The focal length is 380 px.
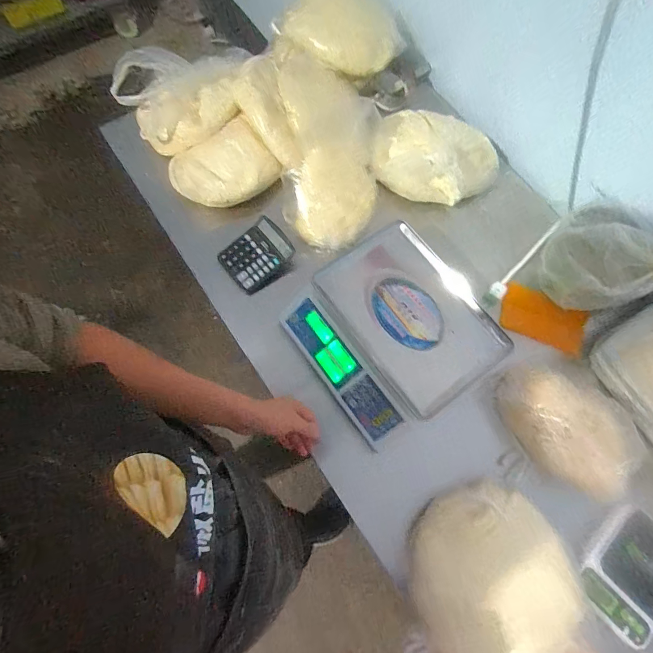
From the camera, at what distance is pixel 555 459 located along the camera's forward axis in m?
0.694

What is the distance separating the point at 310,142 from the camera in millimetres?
861

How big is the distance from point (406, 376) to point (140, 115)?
0.861 m

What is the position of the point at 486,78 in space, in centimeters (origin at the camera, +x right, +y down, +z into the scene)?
(44.6, -69.2, 105.9)

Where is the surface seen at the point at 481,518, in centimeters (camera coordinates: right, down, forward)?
(25.8, 31.9, 62.6)

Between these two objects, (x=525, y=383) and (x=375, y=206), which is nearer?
(x=525, y=383)

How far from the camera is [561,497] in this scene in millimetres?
848

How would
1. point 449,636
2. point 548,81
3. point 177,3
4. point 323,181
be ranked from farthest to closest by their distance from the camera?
point 177,3, point 548,81, point 323,181, point 449,636

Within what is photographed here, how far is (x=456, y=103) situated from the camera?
1.119m

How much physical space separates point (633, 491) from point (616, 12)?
3.029 feet

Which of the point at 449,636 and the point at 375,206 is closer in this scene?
the point at 449,636

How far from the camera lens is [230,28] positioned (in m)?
2.021

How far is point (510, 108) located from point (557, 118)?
0.447 feet

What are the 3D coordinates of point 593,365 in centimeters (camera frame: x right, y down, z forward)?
(52.1, 7.5, 73.6)

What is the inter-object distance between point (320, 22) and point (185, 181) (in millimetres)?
452

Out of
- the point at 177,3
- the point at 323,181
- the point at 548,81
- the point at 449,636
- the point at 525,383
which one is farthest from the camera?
the point at 177,3

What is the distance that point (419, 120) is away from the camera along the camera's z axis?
0.858 metres

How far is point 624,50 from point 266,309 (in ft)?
2.791

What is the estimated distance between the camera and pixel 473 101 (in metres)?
1.123

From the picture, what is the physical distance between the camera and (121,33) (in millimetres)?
2153

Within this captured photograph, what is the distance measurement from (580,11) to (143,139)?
42.79 inches

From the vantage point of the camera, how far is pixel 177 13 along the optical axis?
203.9cm

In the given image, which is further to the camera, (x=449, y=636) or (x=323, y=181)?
(x=323, y=181)
